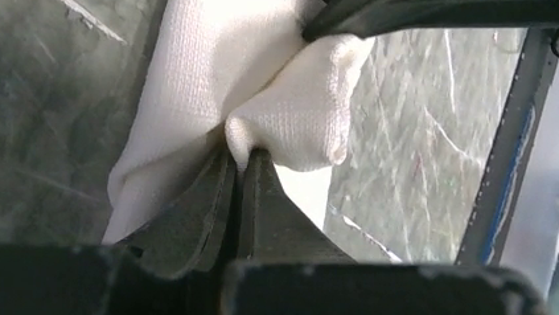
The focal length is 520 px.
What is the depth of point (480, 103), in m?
0.361
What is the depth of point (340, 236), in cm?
22.8
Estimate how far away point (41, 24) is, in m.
0.108
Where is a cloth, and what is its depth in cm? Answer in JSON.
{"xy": [234, 73], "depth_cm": 13.6}
